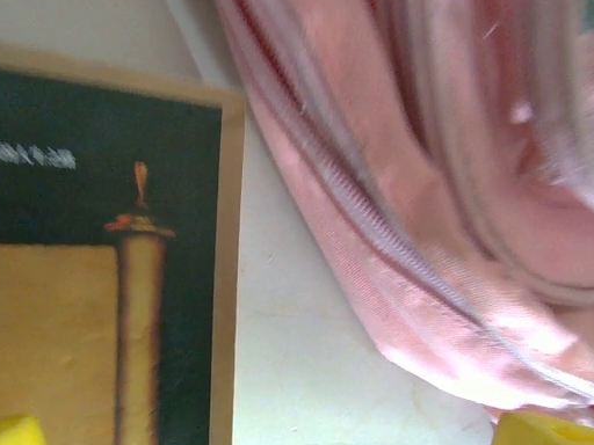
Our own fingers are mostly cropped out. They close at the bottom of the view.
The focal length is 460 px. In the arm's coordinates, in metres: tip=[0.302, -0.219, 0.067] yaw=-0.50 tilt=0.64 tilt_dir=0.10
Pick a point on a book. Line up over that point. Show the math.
Book: at (65, 188)
Spot straight below the gripper: (191, 379)
Error right in the picture ~ -0.031 m
Error up in the picture ~ 0.053 m
Picture right, in the arm's axes = (cos(yaw), sin(yaw)) = (cos(-0.50), sin(-0.50)) = (0.878, -0.479)
Picture up, in the arm's axes = (-sin(yaw), cos(yaw)) = (0.479, 0.878)
Move = error right * picture right + error up * picture up = -0.031 * (0.878, -0.479) + 0.053 * (0.479, 0.878) = (-0.002, 0.061) m
Target = tip + move = (0.302, -0.219) + (-0.002, 0.061) = (0.300, -0.158) m
Length of the move = sqrt((-0.002)**2 + 0.061**2) = 0.061 m
Lined up before moving (within 0.02 m)? 0.061 >= 0.02, so no
